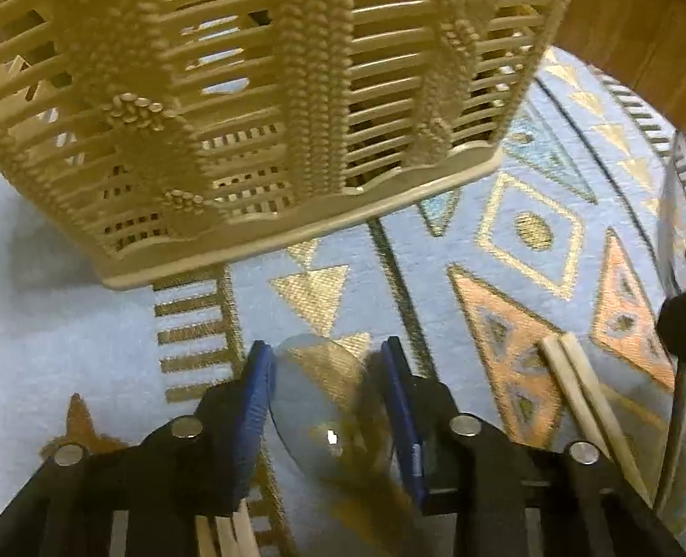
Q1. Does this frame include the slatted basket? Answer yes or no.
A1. Yes.

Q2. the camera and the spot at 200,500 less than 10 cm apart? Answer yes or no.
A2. Yes.

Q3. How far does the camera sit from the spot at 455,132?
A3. Roughly 13.7 cm.

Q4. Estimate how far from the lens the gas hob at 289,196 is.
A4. Not in view.

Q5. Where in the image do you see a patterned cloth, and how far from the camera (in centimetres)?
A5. 3,315, 13.4 cm

